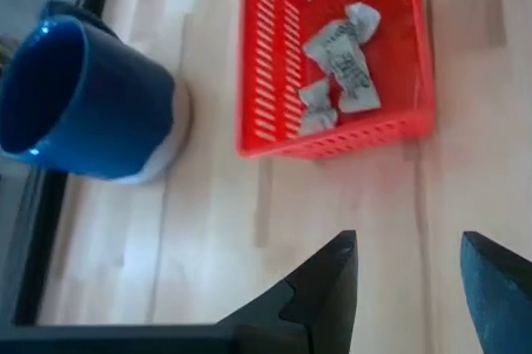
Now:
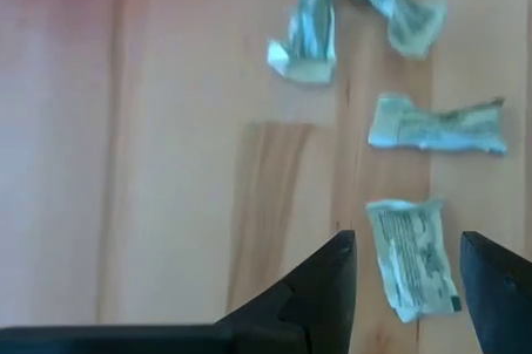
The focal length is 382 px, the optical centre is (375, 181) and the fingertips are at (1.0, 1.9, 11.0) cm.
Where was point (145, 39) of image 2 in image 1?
[442, 206]
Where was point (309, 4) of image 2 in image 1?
out of view
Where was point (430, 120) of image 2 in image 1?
out of view
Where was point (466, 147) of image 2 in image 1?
out of view
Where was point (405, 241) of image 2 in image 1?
out of view
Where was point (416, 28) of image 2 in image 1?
out of view
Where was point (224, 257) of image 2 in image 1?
out of view
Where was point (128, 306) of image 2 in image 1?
out of view
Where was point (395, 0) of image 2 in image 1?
out of view
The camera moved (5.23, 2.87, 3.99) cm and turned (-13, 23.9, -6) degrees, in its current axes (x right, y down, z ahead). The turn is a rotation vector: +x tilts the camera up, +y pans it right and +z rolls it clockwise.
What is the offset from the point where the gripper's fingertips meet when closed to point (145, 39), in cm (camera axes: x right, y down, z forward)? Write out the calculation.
Match in image 1: (442, 206)
Lens distortion: small
With the camera's turn undone = (442, 206) rotated by (13, -23.9, 6) degrees = (281, 116)
Parallax in x = 281 - 145 = 136 px
Pixels from centre = 281 - 375 = -94 px
Depth = (focal length * move right - pixels from centre * move ahead) / parallax = (382 * 5.23 - (-94) * 3.99) / 136 = (1997.86 - (-375.06)) / 136 = 2372.92 / 136 = 17.4 cm
Right of the camera: about -10.6 cm
Down from the camera: about -6.6 cm
From the fingertips = (right, down, depth) - fingertips = (-10.6, -6.6, 17.4) - (1.0, 1.9, 11.0) = (-11.6, -8.5, 6.4) cm
If I closed now, would that point be between the fingertips? no
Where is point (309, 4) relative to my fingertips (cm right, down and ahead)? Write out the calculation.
Match in image 1: out of view, so can't triangulate
Estimated depth: about 15.9 cm
Right of the camera = (x - centre x) * depth / focal length = (309 - 375) * 15.9 / 382 = -2.7 cm
Down from the camera = (y - centre y) * depth / focal length = (4 - 181) * 15.9 / 382 = -7.4 cm
From the fingertips = (right, down, depth) - fingertips = (-2.7, -7.4, 15.9) - (1.0, 1.9, 11.0) = (-3.7, -9.3, 4.9) cm
If I closed now, would that point be between the fingertips? no
